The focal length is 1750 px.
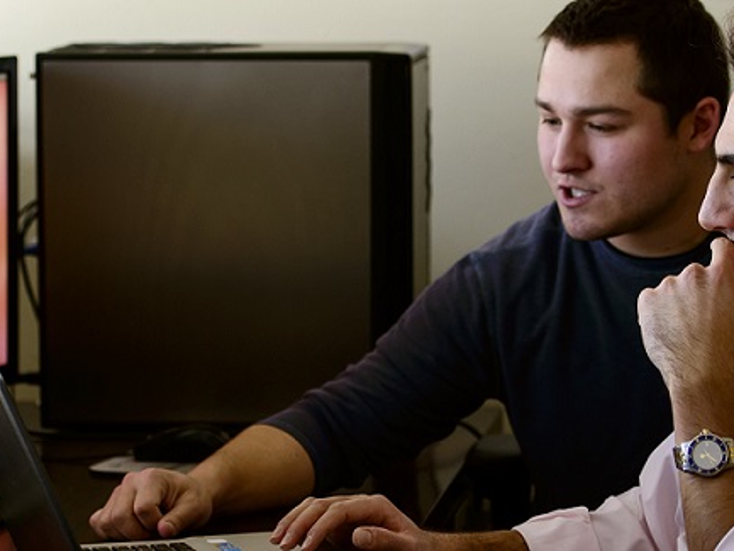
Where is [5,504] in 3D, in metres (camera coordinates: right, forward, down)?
(-0.31, 1.50, 0.19)

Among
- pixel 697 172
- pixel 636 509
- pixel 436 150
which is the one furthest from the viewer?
pixel 436 150

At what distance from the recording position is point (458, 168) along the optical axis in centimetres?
249

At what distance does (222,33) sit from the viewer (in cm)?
254

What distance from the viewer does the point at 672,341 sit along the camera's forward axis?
1.56 m

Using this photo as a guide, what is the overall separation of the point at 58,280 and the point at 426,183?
492mm

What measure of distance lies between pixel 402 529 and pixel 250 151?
0.66m

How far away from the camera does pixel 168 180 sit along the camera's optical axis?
2.19m

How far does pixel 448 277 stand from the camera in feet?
6.91

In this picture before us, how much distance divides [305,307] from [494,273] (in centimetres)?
26

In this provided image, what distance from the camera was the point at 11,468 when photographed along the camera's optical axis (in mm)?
1379

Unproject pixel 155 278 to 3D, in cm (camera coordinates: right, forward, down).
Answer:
(-27, 222, 0)

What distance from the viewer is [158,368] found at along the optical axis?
2.24 metres

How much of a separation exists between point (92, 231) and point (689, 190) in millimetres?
746

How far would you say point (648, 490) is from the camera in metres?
1.72

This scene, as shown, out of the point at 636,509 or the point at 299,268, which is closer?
the point at 636,509

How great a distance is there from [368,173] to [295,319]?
209 mm

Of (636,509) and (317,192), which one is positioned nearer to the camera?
(636,509)

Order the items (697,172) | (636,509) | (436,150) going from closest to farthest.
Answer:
(636,509), (697,172), (436,150)

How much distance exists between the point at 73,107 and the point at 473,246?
2.07ft

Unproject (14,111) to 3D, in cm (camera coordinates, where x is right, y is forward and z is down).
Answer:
(-43, 217, -20)

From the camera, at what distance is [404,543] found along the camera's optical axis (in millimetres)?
1630
